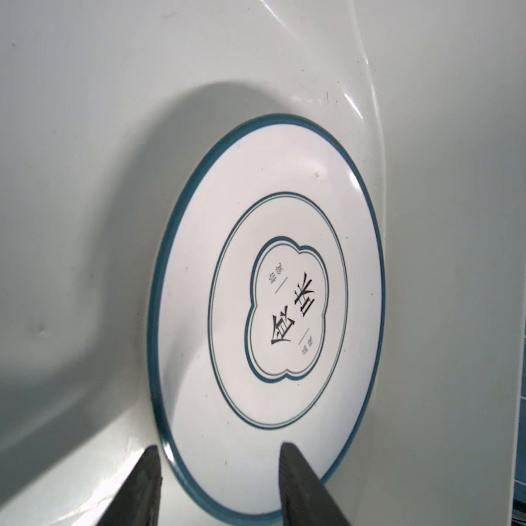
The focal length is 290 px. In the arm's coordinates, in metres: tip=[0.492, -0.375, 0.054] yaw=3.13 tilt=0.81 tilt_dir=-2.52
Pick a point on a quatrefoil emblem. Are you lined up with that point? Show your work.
Quatrefoil emblem: pixel (264, 319)
Where the gripper would land, going straight down: (171, 427)
Gap right in the image ~ 0.052 m
Gap up in the image ~ 0.036 m
Image right, in the arm's axes = (cos(yaw), sin(yaw)) = (cos(3.13), sin(3.13)) = (-1.000, 0.012)
Image up, in the arm's axes = (-sin(yaw), cos(yaw)) = (-0.012, -1.000)
Move = gap right * image right + gap up * image up = 0.052 * (-1.000, 0.012) + 0.036 * (-0.012, -1.000) = (-0.052, -0.035) m
New position = tip + move = (0.492, -0.375) + (-0.052, -0.035) = (0.440, -0.410) m
Distance to move = sqrt((-0.052)**2 + (-0.035)**2) = 0.063 m
Lined up (within 0.02 m)? 0.063 >= 0.02, so no
